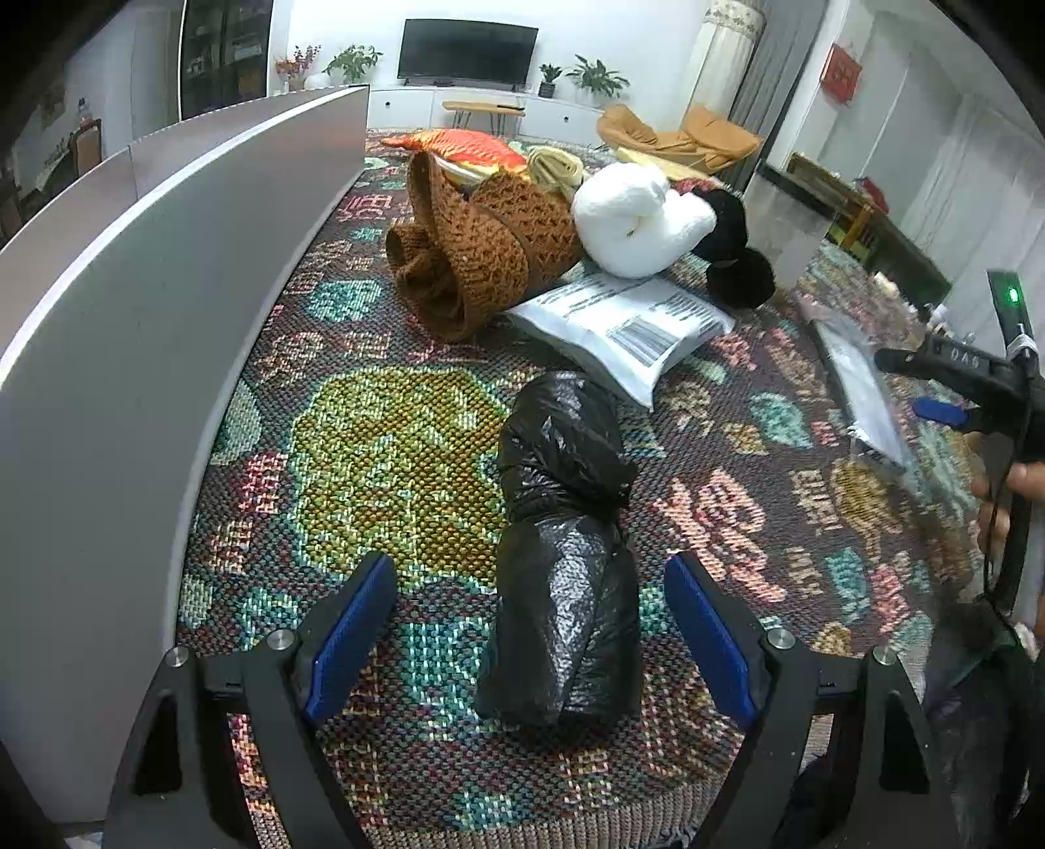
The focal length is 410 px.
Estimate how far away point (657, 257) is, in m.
0.224
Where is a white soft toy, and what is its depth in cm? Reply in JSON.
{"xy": [634, 219], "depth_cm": 20.5}
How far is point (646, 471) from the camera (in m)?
0.194
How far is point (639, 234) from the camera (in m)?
0.212
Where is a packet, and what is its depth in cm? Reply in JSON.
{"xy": [863, 386], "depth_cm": 28.8}
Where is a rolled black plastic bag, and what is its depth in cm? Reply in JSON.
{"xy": [565, 556], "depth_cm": 11.3}
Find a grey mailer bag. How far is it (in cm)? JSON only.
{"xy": [627, 327], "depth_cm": 20.6}
